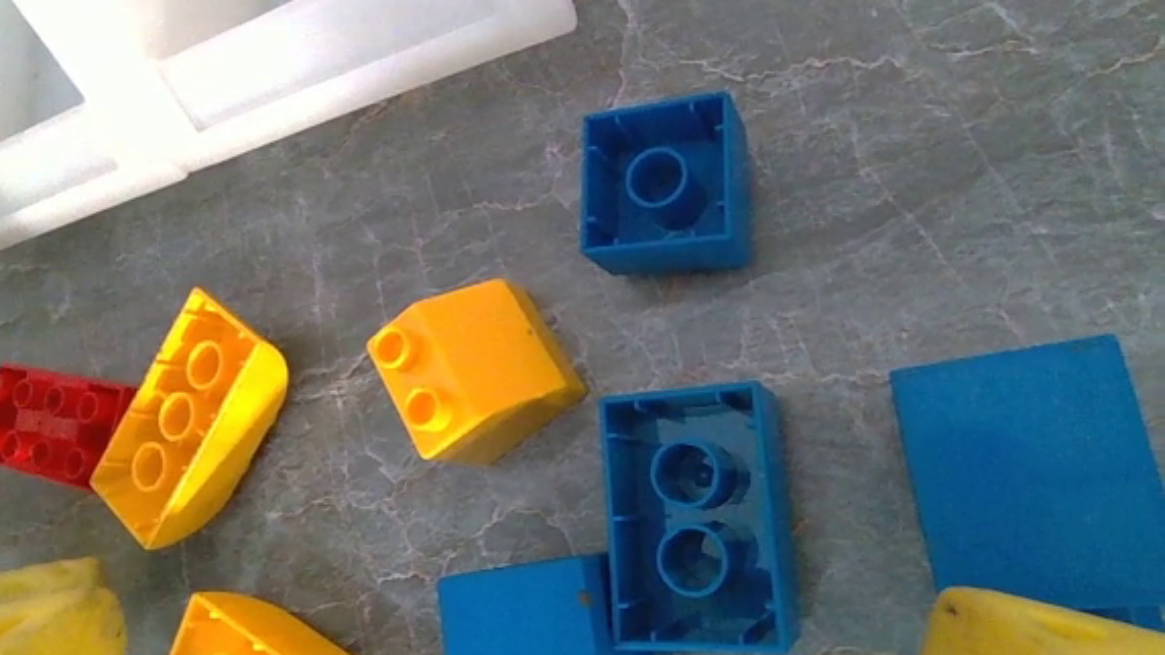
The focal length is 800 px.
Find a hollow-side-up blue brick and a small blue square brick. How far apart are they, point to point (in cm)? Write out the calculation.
Hollow-side-up blue brick: at (698, 517), depth ≈ 15.8 cm
Small blue square brick: at (663, 184), depth ≈ 17.1 cm
Difference across the image ≈ 6.9 cm
Depth difference = 17.1 - 15.8 = 1.3 cm
Straight-line distance = √(difference across the image² + depth difference²) = √(6.9² + 1.3²) = 7.0 cm
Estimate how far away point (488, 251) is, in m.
0.205
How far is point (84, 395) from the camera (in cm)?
23.5
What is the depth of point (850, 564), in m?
0.154
